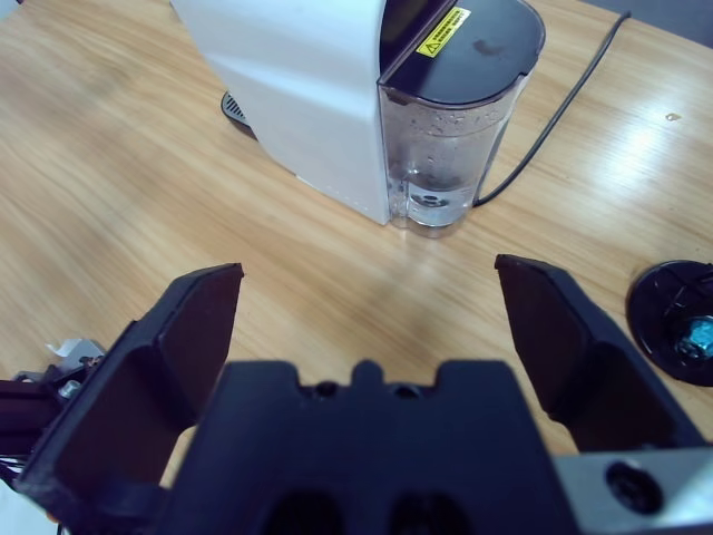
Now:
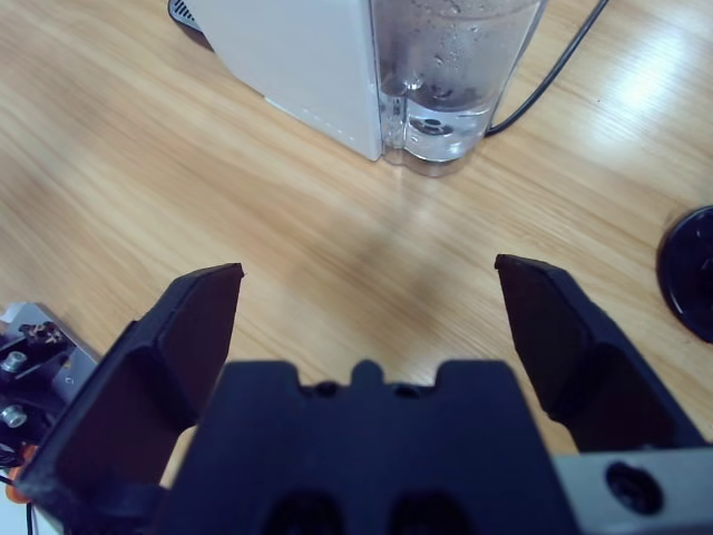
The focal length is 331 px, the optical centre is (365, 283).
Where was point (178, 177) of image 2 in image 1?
[221, 236]
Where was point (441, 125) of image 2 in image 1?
[438, 199]
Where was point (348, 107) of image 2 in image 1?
[363, 186]
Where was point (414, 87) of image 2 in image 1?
[415, 171]
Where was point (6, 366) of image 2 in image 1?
[63, 392]
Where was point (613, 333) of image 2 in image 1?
on the gripper
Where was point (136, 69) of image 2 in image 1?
[191, 150]
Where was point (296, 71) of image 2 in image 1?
[324, 160]
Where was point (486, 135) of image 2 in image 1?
[474, 206]
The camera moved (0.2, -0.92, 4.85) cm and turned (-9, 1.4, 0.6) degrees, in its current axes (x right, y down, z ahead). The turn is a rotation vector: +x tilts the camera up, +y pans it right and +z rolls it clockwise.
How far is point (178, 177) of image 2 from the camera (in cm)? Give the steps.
Match in image 1: (221, 236)
Lens distortion: small
Corrected for the turn = (221, 236) rotated by (9, -1.4, -0.6) degrees = (205, 182)
Parallax in x = 205 − 178 = 27 px
Pixels from centre = 205 − 365 = -160 px
Depth = (focal length × move right − pixels from centre × move ahead) ÷ parallax = (331 × 0.2 − (-160) × 4.85) ÷ 27 = (66.2 − (-776)) ÷ 27 = 842.2 ÷ 27 = 31.2 cm
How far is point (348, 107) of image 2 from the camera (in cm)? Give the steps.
Match in image 1: (363, 186)
Lens distortion: small
Corrected for the turn = (363, 186) rotated by (9, -1.4, -0.6) degrees = (353, 126)
Parallax in y = 126 − 107 = 19 px
Pixels from centre = 126 − 283 = -157 px
Depth = (focal length × move down − pixels from centre × move ahead) ÷ parallax = (331 × (-0.92) − (-157) × 4.85) ÷ 19 = (-304.52 − (-761.45)) ÷ 19 = 456.93 ÷ 19 = 24.0 cm
